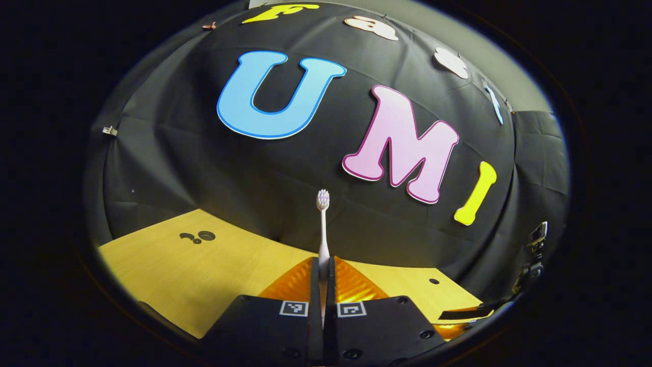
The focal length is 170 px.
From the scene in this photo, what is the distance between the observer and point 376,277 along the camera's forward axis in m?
0.432

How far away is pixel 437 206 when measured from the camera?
44.8 cm

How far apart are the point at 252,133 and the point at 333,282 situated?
1.303 feet

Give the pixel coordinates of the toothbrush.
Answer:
(323, 224)

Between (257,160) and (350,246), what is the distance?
39.4cm

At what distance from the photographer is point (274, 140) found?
37.8 centimetres

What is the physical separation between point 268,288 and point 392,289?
468 mm

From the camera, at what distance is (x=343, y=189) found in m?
0.423

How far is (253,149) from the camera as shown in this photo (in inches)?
15.01

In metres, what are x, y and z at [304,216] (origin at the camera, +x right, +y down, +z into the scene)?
(-0.057, 0.091, 0.445)

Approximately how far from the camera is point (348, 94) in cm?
35.6

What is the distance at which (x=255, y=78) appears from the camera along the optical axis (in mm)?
315

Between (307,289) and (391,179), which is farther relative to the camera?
(391,179)

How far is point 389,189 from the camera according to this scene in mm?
425

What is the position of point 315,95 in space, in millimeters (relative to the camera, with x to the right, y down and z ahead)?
(-24, -262, 348)

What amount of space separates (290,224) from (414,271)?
534 millimetres

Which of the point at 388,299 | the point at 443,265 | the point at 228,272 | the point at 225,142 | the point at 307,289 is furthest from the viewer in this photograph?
the point at 443,265

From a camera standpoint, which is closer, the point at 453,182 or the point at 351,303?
the point at 351,303
